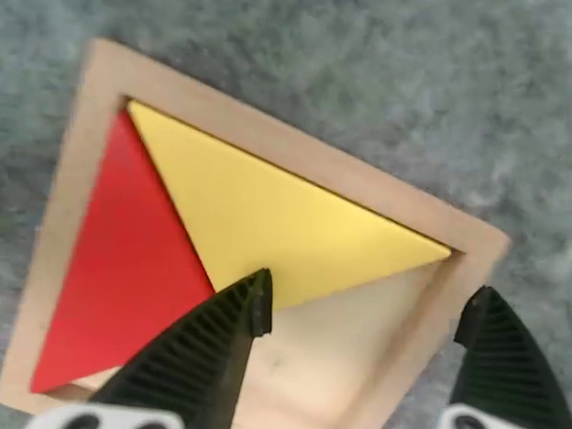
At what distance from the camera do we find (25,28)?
111mm

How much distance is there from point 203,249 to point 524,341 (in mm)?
85

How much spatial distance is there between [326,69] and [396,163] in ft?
0.111

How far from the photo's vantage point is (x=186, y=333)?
0.096 meters

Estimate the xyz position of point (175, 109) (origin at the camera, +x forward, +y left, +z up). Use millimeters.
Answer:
(109, 29, 28)

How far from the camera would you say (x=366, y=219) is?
119 millimetres

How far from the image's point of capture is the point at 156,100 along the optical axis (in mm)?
109

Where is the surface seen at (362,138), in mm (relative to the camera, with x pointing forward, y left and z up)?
(121, -22, 22)

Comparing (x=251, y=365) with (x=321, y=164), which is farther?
(x=251, y=365)

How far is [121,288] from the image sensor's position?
12.6cm

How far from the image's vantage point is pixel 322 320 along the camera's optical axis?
0.140m

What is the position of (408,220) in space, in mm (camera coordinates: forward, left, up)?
(121, -35, -2)

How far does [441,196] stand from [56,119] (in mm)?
115

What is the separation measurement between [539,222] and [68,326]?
0.493 feet

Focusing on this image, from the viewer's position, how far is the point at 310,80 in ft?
0.383

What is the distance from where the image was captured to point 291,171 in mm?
116

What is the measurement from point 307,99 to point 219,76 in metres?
0.025

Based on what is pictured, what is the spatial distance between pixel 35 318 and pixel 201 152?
7.6 cm

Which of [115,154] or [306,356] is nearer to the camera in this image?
[115,154]

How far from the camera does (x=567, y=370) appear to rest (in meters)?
0.151

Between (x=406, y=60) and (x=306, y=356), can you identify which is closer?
(x=406, y=60)
